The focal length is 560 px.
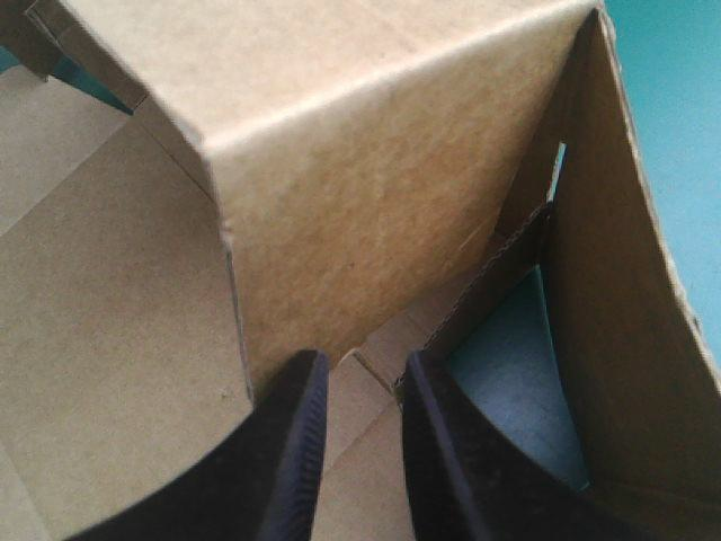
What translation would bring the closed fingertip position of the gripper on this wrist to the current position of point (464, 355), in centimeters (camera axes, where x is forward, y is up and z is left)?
(15.0, -2.2, -5.0)

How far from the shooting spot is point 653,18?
0.329m

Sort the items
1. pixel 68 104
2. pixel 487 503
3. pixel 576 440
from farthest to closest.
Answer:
pixel 68 104 > pixel 576 440 > pixel 487 503

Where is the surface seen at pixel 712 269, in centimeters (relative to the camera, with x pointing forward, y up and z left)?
(27.3, -1.2, -17.1)

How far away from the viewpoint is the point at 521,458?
8.0 centimetres

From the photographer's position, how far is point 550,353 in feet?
0.869

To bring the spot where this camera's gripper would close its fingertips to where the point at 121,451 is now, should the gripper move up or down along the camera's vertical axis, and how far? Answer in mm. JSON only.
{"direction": "down", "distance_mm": 79}

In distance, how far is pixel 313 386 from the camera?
102 millimetres

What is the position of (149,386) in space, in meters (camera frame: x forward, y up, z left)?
(0.312, -0.079, 0.117)

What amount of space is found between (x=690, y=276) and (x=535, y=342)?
0.272ft

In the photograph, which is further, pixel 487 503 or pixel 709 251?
pixel 709 251

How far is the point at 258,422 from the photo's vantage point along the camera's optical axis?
88 millimetres

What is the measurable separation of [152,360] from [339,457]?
123 millimetres

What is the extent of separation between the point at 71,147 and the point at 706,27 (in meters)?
0.410

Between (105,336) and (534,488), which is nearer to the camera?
(534,488)

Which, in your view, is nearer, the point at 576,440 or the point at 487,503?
the point at 487,503

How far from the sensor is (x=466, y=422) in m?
0.089

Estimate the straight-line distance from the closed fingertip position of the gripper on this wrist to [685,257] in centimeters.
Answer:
22.4

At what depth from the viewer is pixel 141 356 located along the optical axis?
320mm

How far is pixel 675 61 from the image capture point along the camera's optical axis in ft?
1.038

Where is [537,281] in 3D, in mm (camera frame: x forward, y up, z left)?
(276, -18, -88)

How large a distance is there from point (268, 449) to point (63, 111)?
0.406 m

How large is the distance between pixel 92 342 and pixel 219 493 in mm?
298

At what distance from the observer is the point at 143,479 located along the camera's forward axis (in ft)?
0.964

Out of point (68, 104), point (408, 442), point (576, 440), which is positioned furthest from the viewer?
point (68, 104)

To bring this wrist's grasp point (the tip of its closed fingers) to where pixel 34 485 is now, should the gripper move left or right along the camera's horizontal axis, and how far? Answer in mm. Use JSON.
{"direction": "left", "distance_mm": 179}

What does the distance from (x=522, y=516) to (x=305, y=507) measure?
4.2 cm
